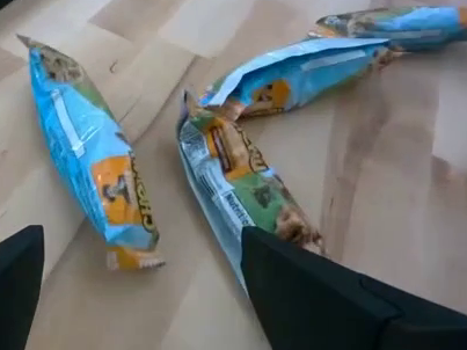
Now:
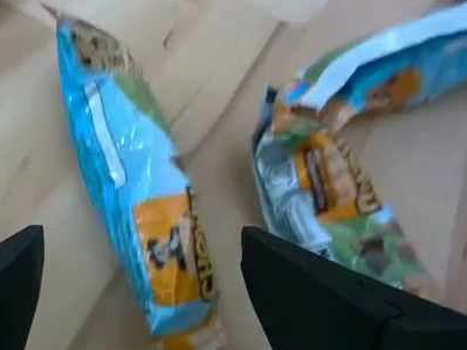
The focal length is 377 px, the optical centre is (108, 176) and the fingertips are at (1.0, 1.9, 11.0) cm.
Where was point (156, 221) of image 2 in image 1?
[107, 173]
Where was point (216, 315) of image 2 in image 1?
[155, 245]
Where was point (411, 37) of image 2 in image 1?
[277, 57]
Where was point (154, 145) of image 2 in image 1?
[105, 125]
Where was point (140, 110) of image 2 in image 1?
[94, 104]
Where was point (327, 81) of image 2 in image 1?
[225, 87]
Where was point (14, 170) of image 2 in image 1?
out of view
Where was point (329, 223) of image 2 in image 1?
[232, 178]
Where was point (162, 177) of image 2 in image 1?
[111, 145]
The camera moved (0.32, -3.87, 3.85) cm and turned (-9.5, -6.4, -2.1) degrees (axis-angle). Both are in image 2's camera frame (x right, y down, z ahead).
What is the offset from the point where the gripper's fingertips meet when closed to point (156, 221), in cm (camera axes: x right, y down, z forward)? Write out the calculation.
Match in image 1: (107, 173)
Lens distortion: small
Without the rotation = (107, 173) rotated by (9.5, 6.4, 2.1) degrees = (151, 110)
Parallax in y = 110 − 221 = -111 px
Pixels from centre = 110 − 176 = -66 px
Depth = (focal length × move down − pixels from centre × move ahead) ÷ parallax = (377 × (-3.87) − (-66) × 3.85) ÷ (-111) = (-1458.99 − (-254.1)) ÷ (-111) = -1204.89 ÷ (-111) = 10.9 cm
Right of the camera = (x − centre x) × depth ÷ focal length = (156 − 108) × 10.9 ÷ 377 = 1.4 cm
Down from the camera = (y − centre y) × depth ÷ focal length = (221 − 176) × 10.9 ÷ 377 = 1.3 cm
From the fingertips = (right, down, depth) − fingertips = (1.4, 1.3, 10.9) − (1.0, 1.9, 11.0) = (0.4, -0.6, -0.1) cm
Between the fingers? yes
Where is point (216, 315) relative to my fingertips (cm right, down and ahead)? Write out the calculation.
Match in image 1: (155, 245)
Lens distortion: small
Without the rotation = (155, 245) rotated by (9.5, 6.4, 2.1) degrees = (196, 185)
Parallax in y = 185 − 315 = -130 px
Pixels from centre = 185 − 176 = 9 px
Depth = (focal length × move down − pixels from centre × move ahead) ÷ parallax = (377 × (-3.87) − 9 × 3.85) ÷ (-130) = (-1458.99 − 34.65) ÷ (-130) = -1493.64 ÷ (-130) = 11.5 cm
Right of the camera = (x − centre x) × depth ÷ focal length = (216 − 108) × 11.5 ÷ 377 = 3.3 cm
Down from the camera = (y − centre y) × depth ÷ focal length = (315 − 176) × 11.5 ÷ 377 = 4.2 cm
From the fingertips = (right, down, depth) − fingertips = (3.3, 4.2, 11.5) − (1.0, 1.9, 11.0) = (2.3, 2.3, 0.5) cm
Between the fingers? no
